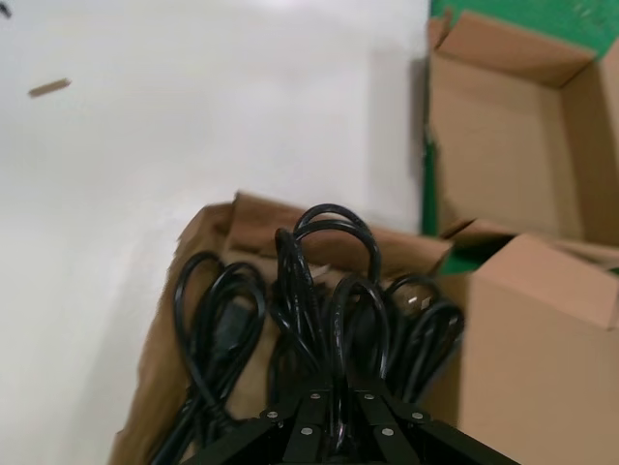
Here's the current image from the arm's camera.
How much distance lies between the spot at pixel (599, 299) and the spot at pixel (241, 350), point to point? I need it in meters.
0.329
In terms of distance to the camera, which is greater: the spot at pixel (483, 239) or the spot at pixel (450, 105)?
spot at pixel (450, 105)
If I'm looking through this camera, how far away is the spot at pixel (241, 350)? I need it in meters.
0.271
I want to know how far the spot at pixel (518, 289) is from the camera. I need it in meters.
0.346
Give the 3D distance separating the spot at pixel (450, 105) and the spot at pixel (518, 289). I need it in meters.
0.210
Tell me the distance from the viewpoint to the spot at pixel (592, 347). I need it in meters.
0.353
